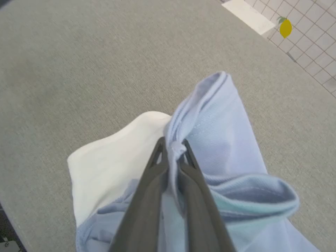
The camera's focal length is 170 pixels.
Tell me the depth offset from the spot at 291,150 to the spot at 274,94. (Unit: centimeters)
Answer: 3.7 centimeters
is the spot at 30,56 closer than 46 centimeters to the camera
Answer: Yes
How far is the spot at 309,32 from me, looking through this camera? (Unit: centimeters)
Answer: 64.3 centimeters
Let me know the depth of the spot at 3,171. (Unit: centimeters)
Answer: 19.3 centimeters
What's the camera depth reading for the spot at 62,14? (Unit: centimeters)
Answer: 28.1 centimeters
